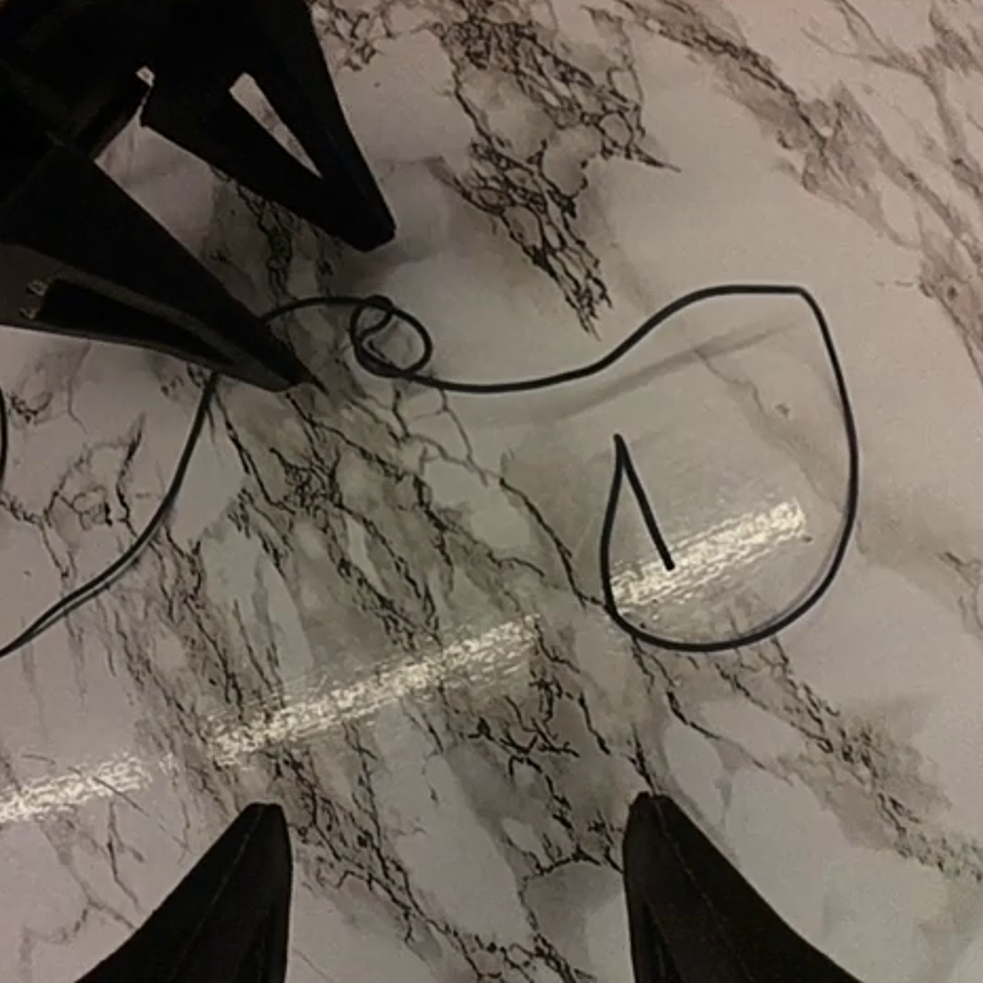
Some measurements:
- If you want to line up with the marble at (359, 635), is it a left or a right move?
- The marble at (359, 635)? left.
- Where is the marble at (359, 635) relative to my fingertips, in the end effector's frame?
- It's 2.5 cm left, 3.0 cm down and 8.4 cm forward in the gripper's frame.
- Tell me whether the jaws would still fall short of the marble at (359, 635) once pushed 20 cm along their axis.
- No
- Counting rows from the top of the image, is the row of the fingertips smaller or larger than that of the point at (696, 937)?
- The row number is smaller for the fingertips.
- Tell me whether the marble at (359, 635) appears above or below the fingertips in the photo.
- The marble at (359, 635) appears above the fingertips in the photo.
